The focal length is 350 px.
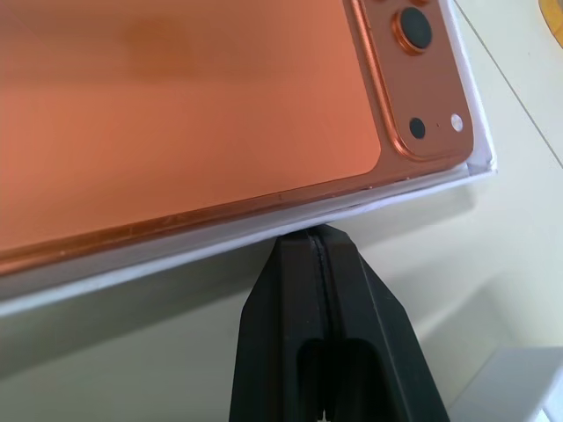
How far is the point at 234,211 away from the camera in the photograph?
8.0cm

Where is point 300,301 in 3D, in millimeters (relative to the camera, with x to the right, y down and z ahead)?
(4, 17, 63)

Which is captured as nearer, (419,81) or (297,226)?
(297,226)

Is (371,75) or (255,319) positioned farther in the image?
(371,75)

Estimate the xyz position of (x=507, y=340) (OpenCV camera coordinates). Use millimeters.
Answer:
(90, 51, 135)

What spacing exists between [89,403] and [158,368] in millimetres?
16

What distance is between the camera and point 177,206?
7.5 cm

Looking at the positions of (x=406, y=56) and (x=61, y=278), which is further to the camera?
(x=406, y=56)

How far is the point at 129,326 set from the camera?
83 mm

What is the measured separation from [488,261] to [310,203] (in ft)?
0.338

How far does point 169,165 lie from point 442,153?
0.291 feet

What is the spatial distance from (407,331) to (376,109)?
69 mm

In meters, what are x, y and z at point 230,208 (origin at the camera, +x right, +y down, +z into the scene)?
(-0.011, 0.000, 0.080)

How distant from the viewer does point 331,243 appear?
77 mm

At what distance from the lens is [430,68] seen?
0.117 meters

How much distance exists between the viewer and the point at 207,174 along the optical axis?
0.079 meters

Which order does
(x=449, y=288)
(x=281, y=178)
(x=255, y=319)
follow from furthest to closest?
(x=449, y=288) → (x=281, y=178) → (x=255, y=319)

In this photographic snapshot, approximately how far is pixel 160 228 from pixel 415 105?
0.087 meters

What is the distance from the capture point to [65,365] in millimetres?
76

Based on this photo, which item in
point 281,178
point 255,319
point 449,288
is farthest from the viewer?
point 449,288

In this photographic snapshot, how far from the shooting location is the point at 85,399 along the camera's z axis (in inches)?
3.00

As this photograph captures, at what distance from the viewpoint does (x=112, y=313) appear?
8.2 centimetres

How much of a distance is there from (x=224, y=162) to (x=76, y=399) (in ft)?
0.204
